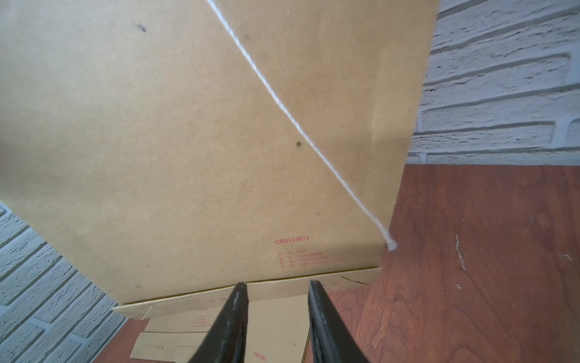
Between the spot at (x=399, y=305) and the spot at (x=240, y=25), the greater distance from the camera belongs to the spot at (x=399, y=305).
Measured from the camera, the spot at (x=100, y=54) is 84 millimeters away.
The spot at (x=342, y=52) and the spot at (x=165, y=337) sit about 547 millimeters from each other.
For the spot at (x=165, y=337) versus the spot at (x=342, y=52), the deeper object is the spot at (x=165, y=337).
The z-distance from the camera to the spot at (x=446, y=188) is 367 millimeters.
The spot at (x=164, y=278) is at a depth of 168 millimeters.
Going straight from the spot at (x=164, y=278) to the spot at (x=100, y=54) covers 152 millimeters.
